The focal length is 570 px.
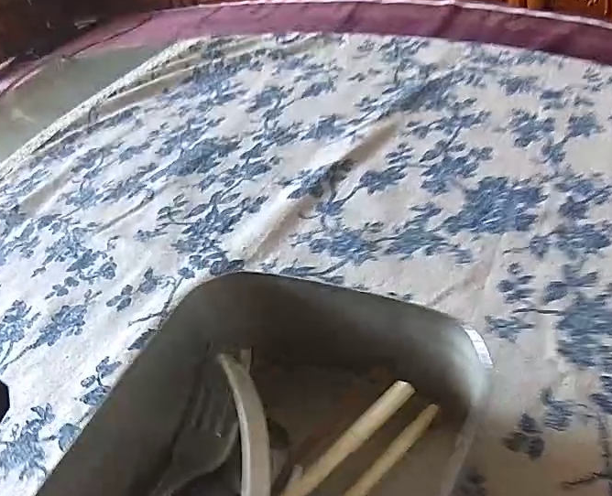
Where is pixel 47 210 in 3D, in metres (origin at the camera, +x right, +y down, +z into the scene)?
(-0.210, -0.039, 0.432)

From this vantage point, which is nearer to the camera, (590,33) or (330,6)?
(590,33)

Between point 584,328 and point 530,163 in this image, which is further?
point 530,163

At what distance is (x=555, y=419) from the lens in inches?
8.22

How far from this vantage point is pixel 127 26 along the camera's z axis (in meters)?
1.44

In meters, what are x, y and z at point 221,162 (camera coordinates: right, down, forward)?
(-0.063, -0.066, 0.424)

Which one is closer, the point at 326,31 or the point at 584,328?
the point at 584,328

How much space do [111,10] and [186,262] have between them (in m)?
1.63

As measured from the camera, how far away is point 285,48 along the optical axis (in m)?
0.60

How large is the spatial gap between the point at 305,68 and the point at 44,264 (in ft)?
1.05

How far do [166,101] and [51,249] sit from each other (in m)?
0.24

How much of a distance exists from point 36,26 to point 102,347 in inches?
63.09

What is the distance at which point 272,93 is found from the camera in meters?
0.51

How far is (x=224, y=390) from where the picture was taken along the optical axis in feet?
0.76

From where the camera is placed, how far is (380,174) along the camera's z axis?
371mm

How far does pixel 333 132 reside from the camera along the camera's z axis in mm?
429

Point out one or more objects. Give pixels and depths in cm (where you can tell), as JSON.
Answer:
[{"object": "metal fork", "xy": [206, 437], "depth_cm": 22.2}, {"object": "shallow clear-sided tray", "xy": [311, 300]}, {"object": "white spoon", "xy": [256, 460], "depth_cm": 19.0}]

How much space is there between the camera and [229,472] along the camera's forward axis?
210 millimetres
